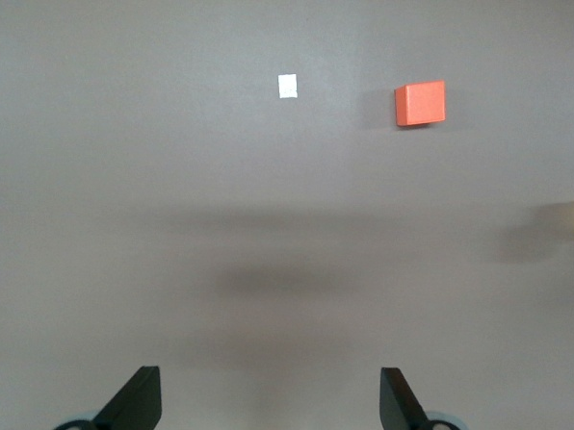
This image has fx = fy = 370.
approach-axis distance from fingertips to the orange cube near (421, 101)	32 cm
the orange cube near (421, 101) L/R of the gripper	right
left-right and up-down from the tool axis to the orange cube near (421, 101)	17 cm right, then 20 cm up
